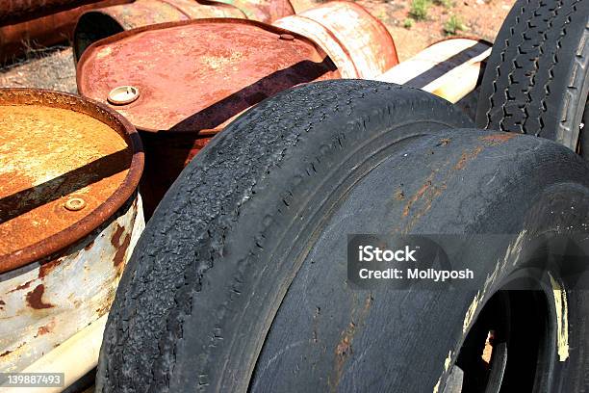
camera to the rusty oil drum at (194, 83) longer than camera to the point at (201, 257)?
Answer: yes
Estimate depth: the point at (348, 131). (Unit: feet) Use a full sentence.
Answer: The distance from the camera to the point at (348, 131) is 4.9 feet.
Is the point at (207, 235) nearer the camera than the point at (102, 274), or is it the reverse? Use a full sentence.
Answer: Of the point at (207, 235) and the point at (102, 274), the camera is closer to the point at (207, 235).
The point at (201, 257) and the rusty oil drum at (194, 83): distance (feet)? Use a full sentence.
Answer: The direct distance between the point at (201, 257) and the rusty oil drum at (194, 83) works out to 2.8 feet.
